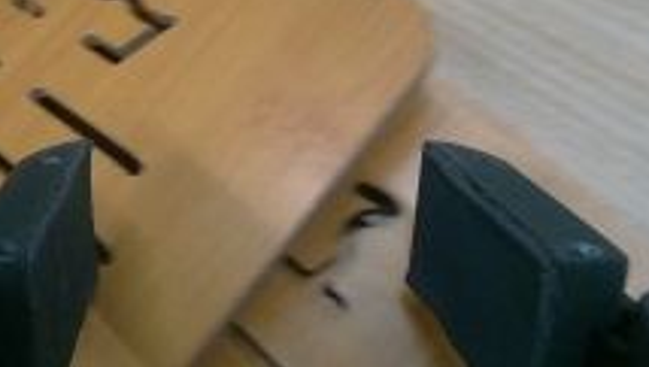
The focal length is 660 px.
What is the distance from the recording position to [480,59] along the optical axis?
0.139m

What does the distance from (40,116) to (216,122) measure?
40mm

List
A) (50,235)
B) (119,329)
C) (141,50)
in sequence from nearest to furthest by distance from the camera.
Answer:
(50,235) → (119,329) → (141,50)

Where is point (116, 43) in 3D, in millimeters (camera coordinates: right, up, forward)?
(-42, 28, 128)

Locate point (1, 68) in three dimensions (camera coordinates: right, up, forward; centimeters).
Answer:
(-7.1, 2.5, 13.4)

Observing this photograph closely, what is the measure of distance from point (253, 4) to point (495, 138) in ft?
0.164

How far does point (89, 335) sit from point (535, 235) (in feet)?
0.204

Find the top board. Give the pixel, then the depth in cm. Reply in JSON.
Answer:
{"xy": [228, 77], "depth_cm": 11.5}

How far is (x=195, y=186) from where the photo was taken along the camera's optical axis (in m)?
0.103

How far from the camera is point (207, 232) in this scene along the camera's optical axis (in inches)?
3.91

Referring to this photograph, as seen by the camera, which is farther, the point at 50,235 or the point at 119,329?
the point at 119,329

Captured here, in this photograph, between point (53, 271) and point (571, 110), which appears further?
point (571, 110)

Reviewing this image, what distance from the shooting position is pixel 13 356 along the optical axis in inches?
2.48

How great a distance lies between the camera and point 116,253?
9.9 centimetres

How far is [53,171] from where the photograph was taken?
8.1 centimetres

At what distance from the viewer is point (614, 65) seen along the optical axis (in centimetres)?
13.7

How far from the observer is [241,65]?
0.116 metres

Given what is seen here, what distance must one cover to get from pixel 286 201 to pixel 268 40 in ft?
0.111
